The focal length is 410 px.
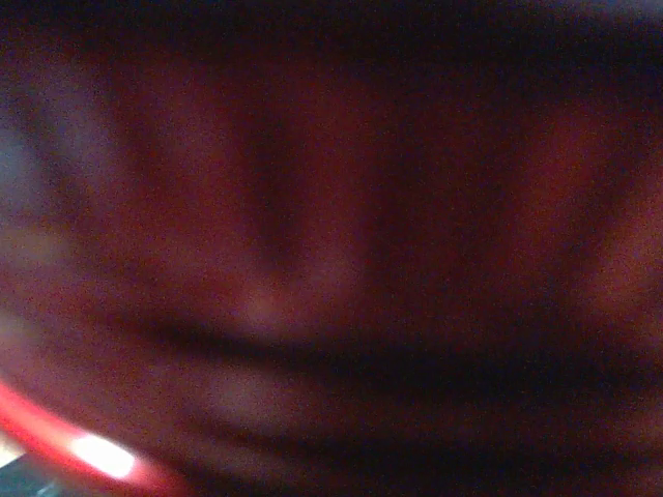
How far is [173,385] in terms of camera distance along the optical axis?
43 millimetres

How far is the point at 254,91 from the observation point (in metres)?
0.04

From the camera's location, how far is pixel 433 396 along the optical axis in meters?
0.04

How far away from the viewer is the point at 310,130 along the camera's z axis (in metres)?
0.04

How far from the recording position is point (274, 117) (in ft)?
0.13

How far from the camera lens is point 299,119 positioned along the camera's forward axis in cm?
3.8
